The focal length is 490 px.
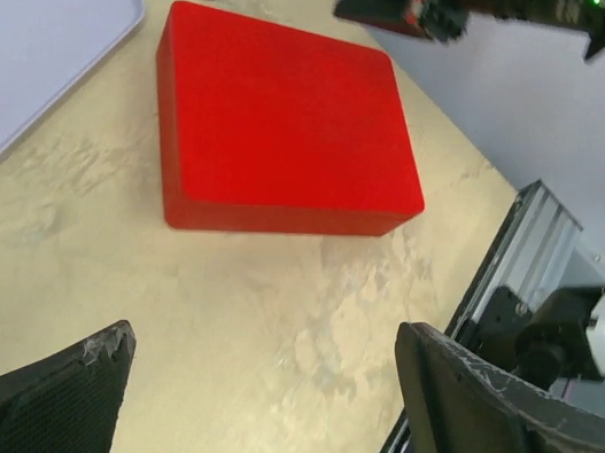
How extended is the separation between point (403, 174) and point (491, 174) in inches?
9.40

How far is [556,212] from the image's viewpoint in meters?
0.71

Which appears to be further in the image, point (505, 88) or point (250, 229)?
point (505, 88)

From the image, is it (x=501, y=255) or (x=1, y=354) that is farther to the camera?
(x=501, y=255)

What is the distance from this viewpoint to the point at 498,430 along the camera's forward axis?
0.08m

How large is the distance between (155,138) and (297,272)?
0.19 m

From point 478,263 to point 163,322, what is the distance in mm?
389

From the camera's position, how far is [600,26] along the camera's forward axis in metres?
0.31

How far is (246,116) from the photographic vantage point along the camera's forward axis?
1.439ft

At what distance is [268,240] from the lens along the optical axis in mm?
485

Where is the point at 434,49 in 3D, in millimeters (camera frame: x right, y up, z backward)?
(178, 237, -673)

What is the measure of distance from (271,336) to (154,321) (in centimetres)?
10.6

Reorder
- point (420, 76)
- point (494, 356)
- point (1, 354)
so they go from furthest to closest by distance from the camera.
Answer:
point (420, 76) → point (494, 356) → point (1, 354)

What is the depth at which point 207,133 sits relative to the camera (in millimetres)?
415

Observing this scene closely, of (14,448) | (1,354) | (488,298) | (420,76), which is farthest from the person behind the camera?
(420,76)

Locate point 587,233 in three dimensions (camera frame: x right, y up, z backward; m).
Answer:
(0.416, -0.010, -0.717)

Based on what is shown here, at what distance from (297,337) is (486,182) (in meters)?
0.37

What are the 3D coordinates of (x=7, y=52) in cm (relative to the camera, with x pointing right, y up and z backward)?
(-25.6, 15.1, -43.0)

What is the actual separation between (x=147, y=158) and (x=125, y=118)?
4.4 cm

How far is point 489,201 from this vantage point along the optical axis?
2.166ft

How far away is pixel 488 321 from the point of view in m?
0.57

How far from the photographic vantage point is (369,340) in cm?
49.7
